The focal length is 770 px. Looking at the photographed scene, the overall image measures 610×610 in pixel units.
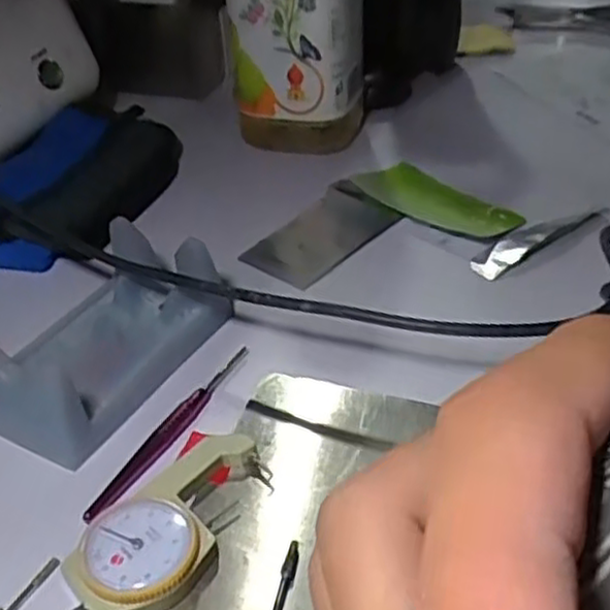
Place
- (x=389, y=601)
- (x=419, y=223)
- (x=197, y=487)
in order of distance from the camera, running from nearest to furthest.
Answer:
(x=389, y=601)
(x=197, y=487)
(x=419, y=223)

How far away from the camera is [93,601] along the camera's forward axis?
0.232 metres

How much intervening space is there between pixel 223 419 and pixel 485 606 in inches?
8.94

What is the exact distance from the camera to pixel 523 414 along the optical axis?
100 millimetres

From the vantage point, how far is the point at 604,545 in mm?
98

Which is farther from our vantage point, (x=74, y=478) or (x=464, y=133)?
(x=464, y=133)

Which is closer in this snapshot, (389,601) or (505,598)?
(505,598)

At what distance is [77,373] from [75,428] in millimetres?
41

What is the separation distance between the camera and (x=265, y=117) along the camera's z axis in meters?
0.480

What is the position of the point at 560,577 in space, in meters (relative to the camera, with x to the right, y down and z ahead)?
(0.028, 0.030, 0.085)

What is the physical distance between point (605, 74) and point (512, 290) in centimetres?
27.1

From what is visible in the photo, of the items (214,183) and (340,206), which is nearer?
(340,206)

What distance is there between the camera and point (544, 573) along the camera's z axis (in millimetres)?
85

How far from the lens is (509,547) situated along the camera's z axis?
0.283 feet

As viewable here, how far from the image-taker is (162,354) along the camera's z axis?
0.328 metres

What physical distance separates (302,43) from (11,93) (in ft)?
0.579

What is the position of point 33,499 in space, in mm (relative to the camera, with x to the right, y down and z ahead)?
(-98, 70, 277)

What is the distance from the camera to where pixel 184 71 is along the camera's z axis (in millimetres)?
558

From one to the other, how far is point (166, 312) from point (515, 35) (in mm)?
466

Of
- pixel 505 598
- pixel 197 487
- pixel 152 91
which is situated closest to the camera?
pixel 505 598

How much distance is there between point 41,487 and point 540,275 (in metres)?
0.240

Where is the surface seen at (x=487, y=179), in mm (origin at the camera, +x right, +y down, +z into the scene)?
(104, -72, 442)

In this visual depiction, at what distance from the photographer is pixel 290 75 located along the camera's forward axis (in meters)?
0.455
